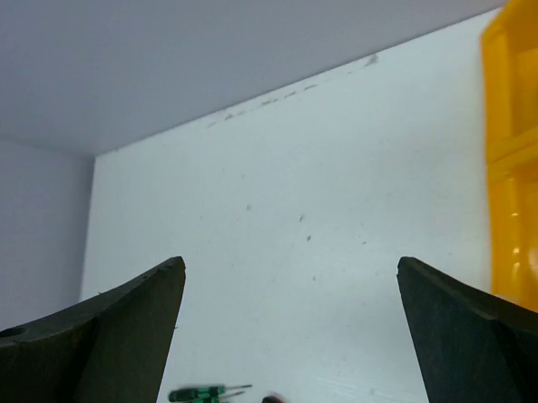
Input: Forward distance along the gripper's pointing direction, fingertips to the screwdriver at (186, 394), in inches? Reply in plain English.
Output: In the pointing direction, the distance still to close between the jaws and the screwdriver at (186, 394) is 2.1 in.
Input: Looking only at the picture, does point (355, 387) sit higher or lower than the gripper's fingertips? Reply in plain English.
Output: In the picture, point (355, 387) appears lower than the gripper's fingertips.
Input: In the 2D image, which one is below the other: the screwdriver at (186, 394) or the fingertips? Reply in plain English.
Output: The screwdriver at (186, 394) appears below the fingertips in the 2D image.
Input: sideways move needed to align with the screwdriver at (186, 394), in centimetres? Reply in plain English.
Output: Relative to the jaws, the side-to-side position of the screwdriver at (186, 394) is 14.4 cm left.
